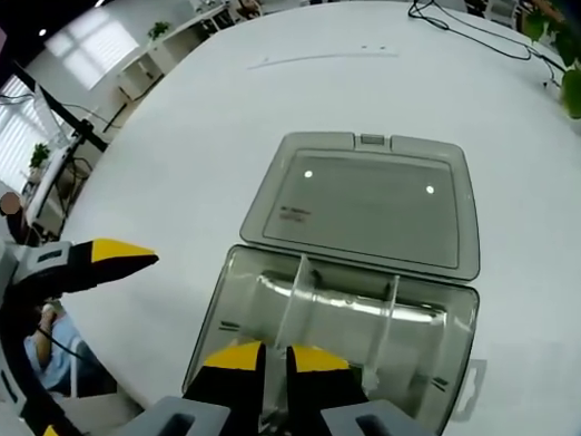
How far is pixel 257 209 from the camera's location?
180mm

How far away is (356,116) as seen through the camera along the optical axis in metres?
0.247

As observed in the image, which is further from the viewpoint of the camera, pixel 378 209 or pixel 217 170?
pixel 217 170

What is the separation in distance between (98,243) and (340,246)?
16.5 centimetres

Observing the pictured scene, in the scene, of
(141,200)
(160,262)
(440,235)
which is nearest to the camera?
(440,235)

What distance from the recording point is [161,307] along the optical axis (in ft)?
0.674

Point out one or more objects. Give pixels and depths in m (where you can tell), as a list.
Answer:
- clear divider [273,396]
- tray [240,274]: 0.162 m

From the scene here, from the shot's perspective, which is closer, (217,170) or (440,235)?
(440,235)

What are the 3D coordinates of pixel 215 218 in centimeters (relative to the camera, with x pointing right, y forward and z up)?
(-7.8, 23.7, 0.1)

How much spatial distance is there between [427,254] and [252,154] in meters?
0.212

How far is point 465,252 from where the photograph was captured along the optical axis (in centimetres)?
12.0

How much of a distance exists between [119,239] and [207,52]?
2.257 feet

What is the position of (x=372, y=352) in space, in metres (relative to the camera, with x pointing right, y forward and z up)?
(0.058, 0.136, -0.091)

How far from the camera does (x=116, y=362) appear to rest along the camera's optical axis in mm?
188

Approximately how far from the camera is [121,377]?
0.176 meters

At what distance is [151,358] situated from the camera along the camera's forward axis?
17.9 centimetres

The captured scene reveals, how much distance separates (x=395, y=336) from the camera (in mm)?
136

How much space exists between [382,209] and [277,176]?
0.089 m
